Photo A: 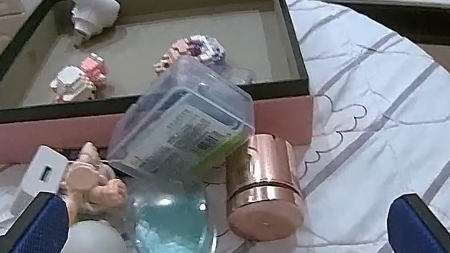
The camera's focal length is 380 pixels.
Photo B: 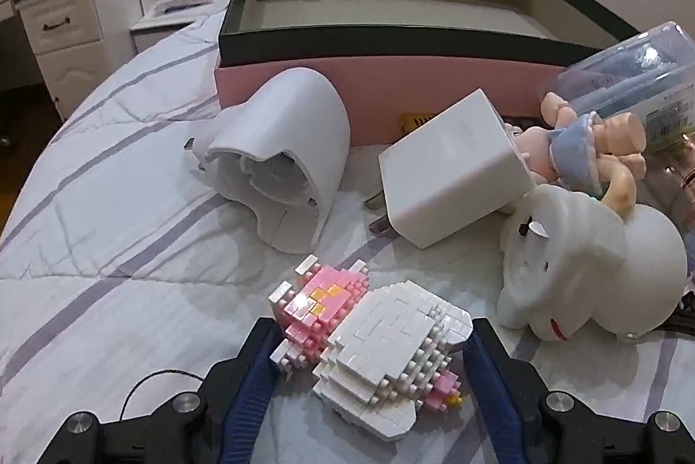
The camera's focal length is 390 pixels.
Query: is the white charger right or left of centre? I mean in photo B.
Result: right
